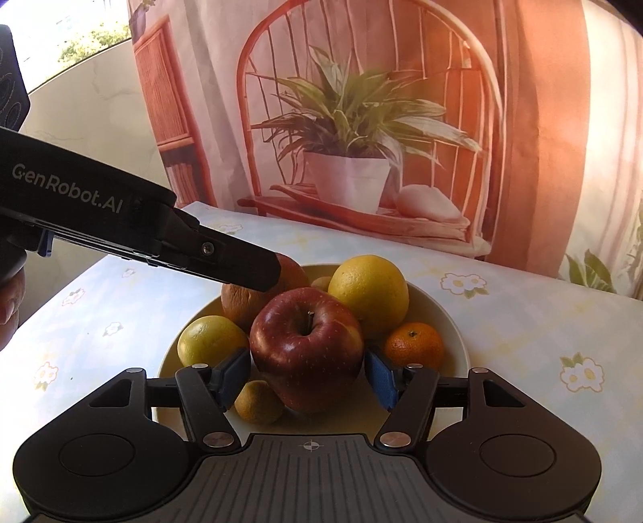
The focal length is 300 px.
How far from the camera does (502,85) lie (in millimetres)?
221

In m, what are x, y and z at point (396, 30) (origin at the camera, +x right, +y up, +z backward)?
(0.100, 0.283, -0.241)

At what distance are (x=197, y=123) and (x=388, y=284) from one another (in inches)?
20.72

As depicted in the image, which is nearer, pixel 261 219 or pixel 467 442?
pixel 467 442

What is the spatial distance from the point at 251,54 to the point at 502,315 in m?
0.470

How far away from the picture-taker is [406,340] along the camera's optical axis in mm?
164

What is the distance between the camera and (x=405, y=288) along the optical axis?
0.183m

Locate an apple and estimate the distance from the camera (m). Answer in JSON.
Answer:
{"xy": [308, 342], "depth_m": 0.120}

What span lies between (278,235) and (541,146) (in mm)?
339

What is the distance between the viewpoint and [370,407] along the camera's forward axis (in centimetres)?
16.3

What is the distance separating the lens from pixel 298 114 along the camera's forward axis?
39.1 cm

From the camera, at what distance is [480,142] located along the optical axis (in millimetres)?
277

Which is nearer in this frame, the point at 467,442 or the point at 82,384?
the point at 467,442

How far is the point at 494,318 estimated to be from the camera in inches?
8.05

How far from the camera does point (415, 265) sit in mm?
278

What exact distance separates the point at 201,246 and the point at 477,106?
327 mm

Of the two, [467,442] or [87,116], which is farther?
[87,116]

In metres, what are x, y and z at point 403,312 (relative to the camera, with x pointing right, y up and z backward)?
(0.059, -0.019, -0.180)
